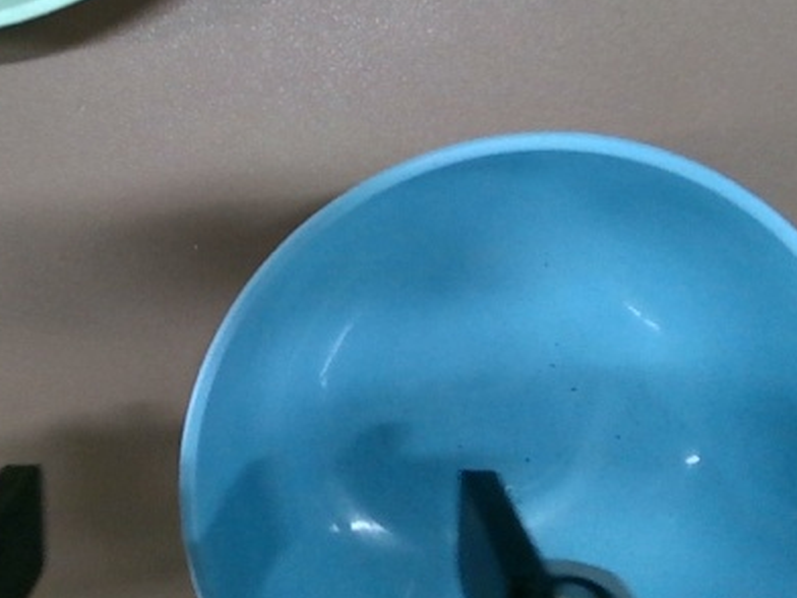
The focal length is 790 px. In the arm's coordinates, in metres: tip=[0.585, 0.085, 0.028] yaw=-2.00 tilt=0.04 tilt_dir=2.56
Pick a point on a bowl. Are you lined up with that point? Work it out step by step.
Bowl: pixel (572, 314)
Spot straight below the gripper: (251, 494)
Error right in the picture ≈ 0.073 m
Error up in the picture ≈ 0.032 m
Picture right, in the arm's axes = (cos(yaw), sin(yaw)) = (cos(-2.00), sin(-2.00)) = (-0.416, -0.909)
Picture up, in the arm's axes = (-sin(yaw), cos(yaw)) = (0.909, -0.416)
Move = error right * picture right + error up * picture up = 0.073 * (-0.416, -0.909) + 0.032 * (0.909, -0.416) = (-0.001, -0.080) m
Target = tip + move = (0.585, 0.085) + (-0.001, -0.080) = (0.584, 0.005) m
Length of the move = sqrt((-0.001)^2 + (-0.080)^2) = 0.080 m
Lined up (within 0.02 m)? 0.080 >= 0.02, so no
